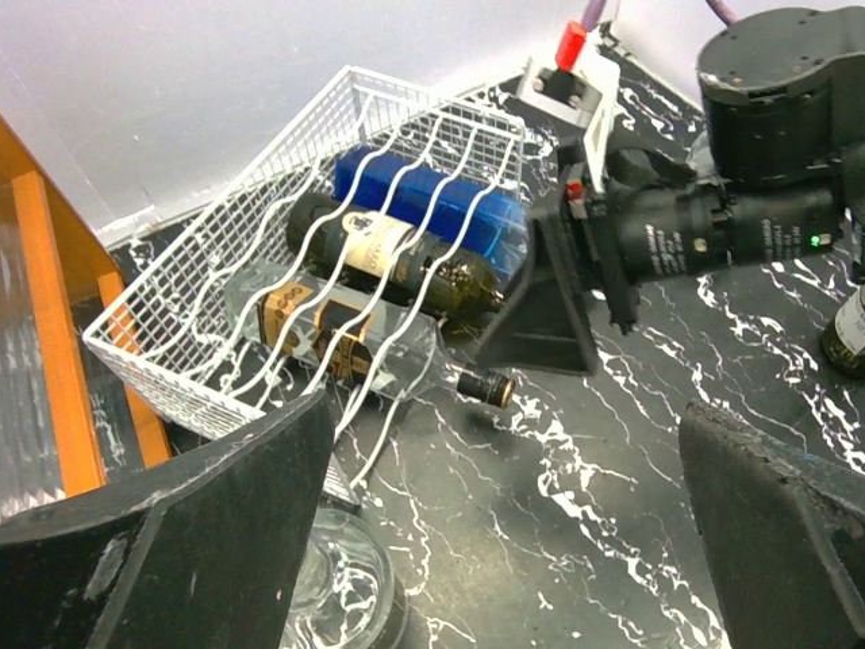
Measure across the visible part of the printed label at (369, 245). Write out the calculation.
Actual size ≈ 5.9 cm
Endpoints: (361, 269), (381, 215)
Apparent size = sqrt((381 - 361)^2 + (269 - 215)^2) = 58 px
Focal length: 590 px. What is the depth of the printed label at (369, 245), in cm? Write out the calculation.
Depth = focal length * actual size / apparent size = 590 * 5.9 / 58 = 60.0 cm
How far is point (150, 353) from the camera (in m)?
0.564
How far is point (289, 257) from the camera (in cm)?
63.4
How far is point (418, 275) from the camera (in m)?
0.559
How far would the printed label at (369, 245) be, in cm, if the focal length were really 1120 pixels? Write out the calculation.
Depth = focal length * actual size / apparent size = 1120 * 5.9 / 58 = 113.9 cm
